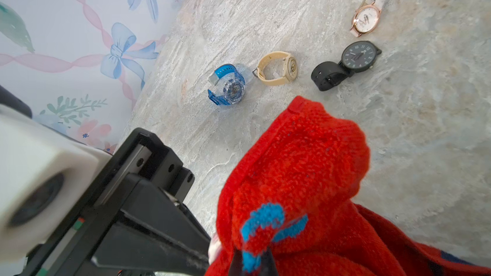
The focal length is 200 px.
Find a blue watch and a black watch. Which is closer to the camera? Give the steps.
Blue watch: pixel (235, 84), depth ~ 32.9 cm
Black watch: pixel (360, 53), depth ~ 24.8 cm
Comparison: 24.8 < 32.9
Closer: black watch
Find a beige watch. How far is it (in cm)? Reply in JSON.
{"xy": [289, 62], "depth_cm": 28.2}
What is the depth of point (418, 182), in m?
0.193
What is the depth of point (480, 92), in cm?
18.7
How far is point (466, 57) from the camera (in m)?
0.200
